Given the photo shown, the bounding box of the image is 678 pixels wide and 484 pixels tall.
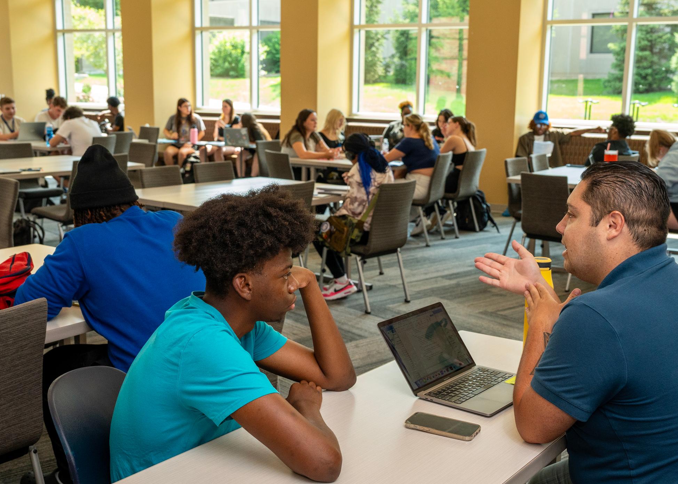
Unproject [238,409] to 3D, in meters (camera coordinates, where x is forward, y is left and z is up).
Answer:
(1.31, 0.19, -0.32)

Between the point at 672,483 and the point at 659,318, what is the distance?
1.07ft

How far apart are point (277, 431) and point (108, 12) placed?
14.6 m

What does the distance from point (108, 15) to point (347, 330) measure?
477 inches

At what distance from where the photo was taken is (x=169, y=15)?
1263cm

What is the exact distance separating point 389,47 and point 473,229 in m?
4.37

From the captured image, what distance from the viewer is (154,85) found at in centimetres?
1256

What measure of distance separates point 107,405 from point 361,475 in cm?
63

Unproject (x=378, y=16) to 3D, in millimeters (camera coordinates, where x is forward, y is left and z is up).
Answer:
(10966, -632, 3561)

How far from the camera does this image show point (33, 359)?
1.99m

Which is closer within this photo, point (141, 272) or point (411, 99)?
point (141, 272)

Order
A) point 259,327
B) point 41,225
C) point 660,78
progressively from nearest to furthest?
point 259,327 < point 41,225 < point 660,78

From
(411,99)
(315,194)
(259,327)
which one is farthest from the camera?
(411,99)

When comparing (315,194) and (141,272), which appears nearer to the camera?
(141,272)

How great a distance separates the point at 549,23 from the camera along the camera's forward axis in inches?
364

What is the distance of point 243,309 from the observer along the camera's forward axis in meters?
1.49

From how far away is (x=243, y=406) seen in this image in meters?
1.31

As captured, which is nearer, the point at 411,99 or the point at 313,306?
the point at 313,306

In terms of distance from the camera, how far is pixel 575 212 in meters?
1.52

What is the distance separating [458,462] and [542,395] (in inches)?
8.5

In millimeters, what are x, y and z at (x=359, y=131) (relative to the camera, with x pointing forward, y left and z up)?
(10635, -320, 1695)

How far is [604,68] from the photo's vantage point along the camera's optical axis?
9.18 m

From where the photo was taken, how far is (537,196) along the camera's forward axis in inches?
205
